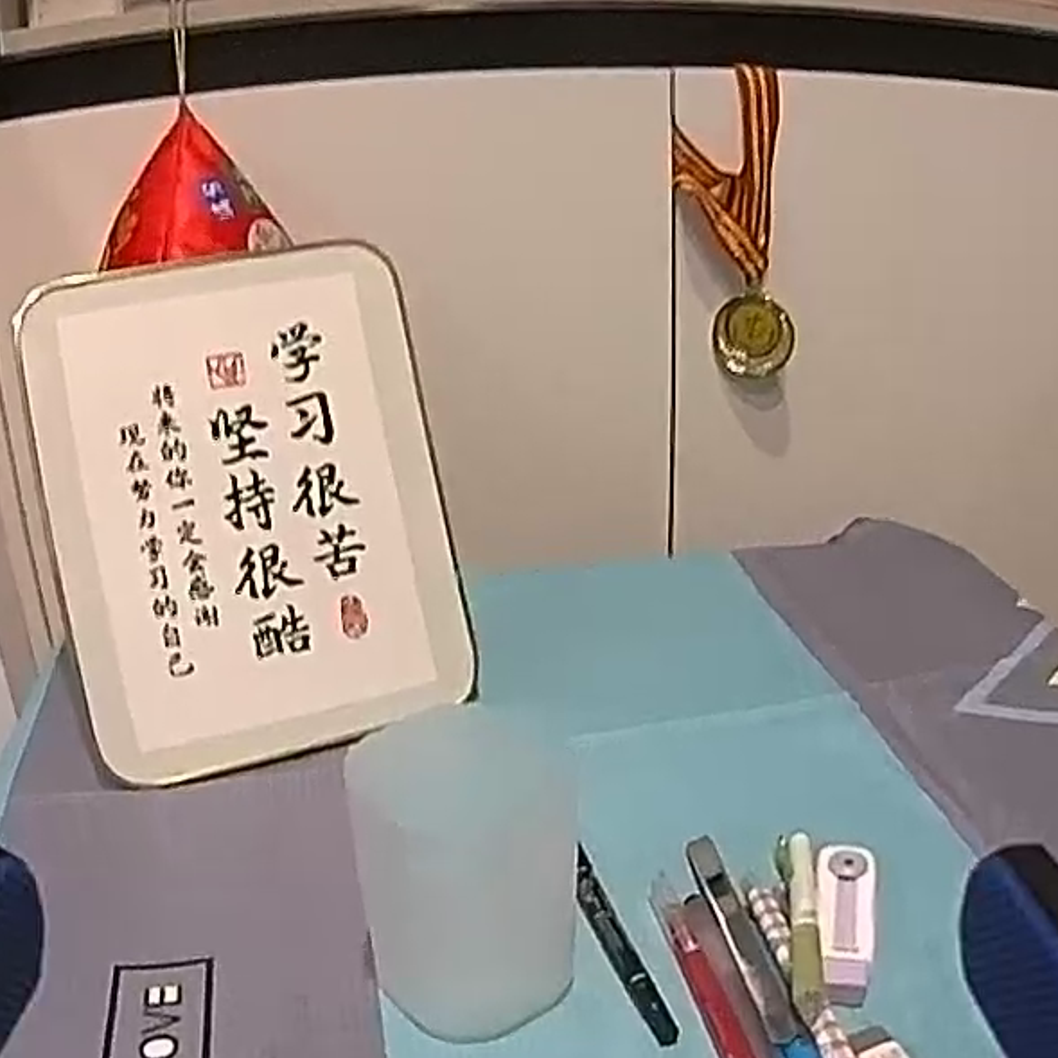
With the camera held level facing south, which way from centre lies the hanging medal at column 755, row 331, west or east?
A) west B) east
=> A)
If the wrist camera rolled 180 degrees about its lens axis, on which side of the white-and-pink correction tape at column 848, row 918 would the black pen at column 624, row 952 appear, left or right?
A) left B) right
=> B)
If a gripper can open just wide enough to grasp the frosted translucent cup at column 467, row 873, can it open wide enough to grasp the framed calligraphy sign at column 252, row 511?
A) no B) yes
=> A)
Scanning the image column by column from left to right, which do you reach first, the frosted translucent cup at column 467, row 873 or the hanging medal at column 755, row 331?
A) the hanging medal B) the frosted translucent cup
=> B)
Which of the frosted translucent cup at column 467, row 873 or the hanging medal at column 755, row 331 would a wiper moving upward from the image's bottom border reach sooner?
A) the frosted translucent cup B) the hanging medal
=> A)
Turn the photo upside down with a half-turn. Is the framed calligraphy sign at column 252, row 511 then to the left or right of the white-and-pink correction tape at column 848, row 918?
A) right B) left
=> A)
